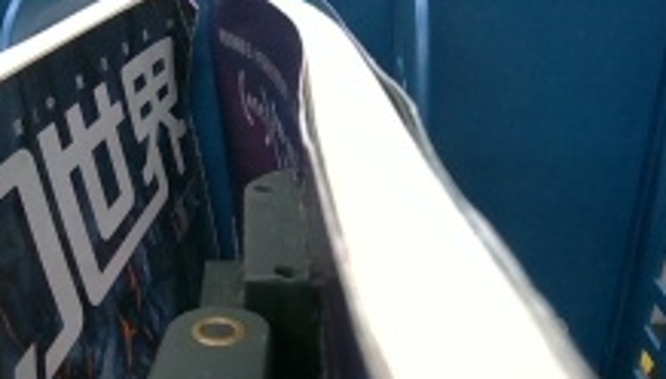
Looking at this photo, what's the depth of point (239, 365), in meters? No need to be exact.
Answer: 0.07 m.
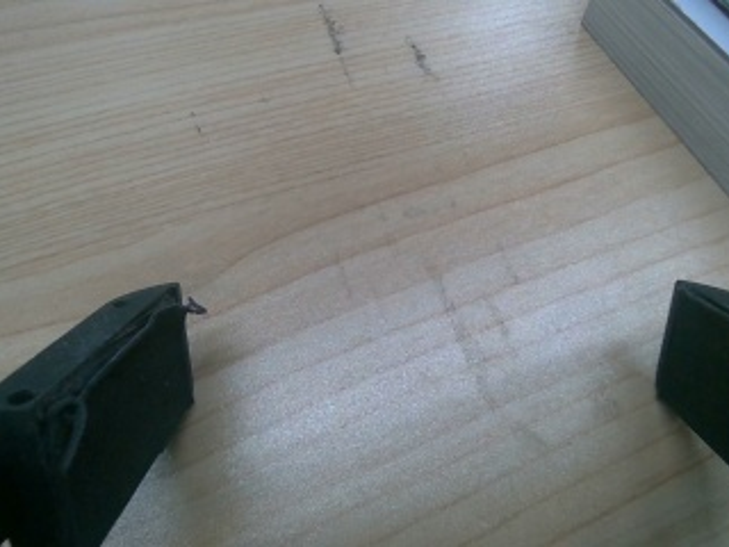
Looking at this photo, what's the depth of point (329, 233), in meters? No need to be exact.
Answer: 0.11 m.
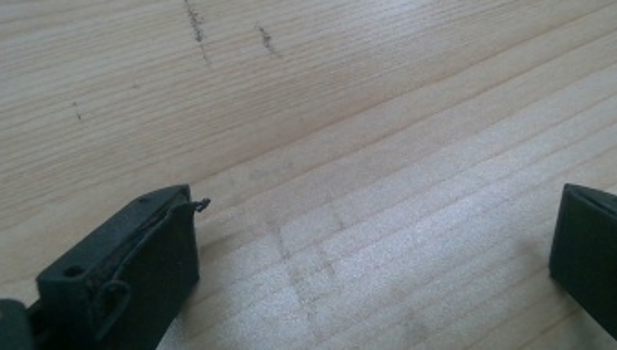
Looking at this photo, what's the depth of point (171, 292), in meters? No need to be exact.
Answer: 0.08 m.
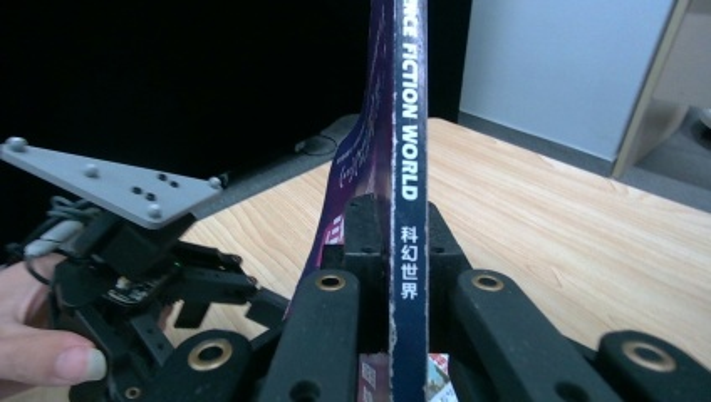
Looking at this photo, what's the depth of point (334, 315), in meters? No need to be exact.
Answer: 0.06 m.
